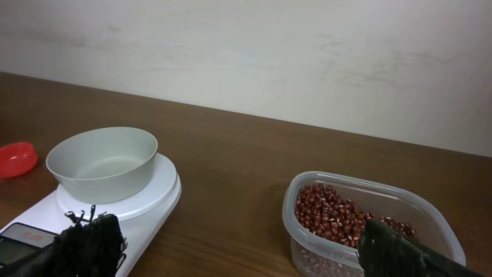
- Report the depth value at the bowl located at (100, 162). I need it in inches. Roughly is fine. Leave out the unit.
= 14
- From the tips of the fingers, how far forward along the approach axis is the scale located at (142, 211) (inches)? Roughly is fine. Leave out the unit.
= 6
- Q: lateral offset of the scale from the end effector's fingertips. I need it in inches. Roughly is fine. Leave out the unit. Positive means left.
= 5
- Whether the bowl located at (100, 162) is to the gripper's right.
= No.
